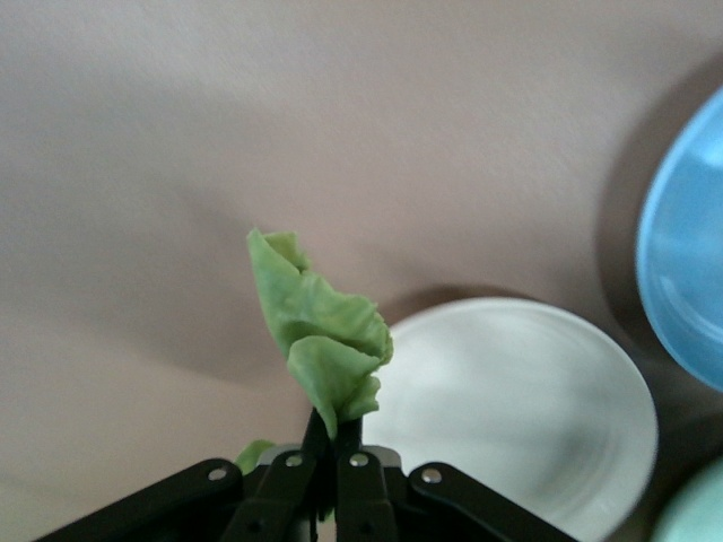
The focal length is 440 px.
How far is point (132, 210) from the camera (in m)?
0.25
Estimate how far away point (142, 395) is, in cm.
28.8
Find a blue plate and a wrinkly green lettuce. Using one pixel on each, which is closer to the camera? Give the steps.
Blue plate: at (679, 259), depth ≈ 23.6 cm
Wrinkly green lettuce: at (332, 335), depth ≈ 15.2 cm
Compare the depths: 15.2 < 23.6
Closer: wrinkly green lettuce
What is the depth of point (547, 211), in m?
0.24
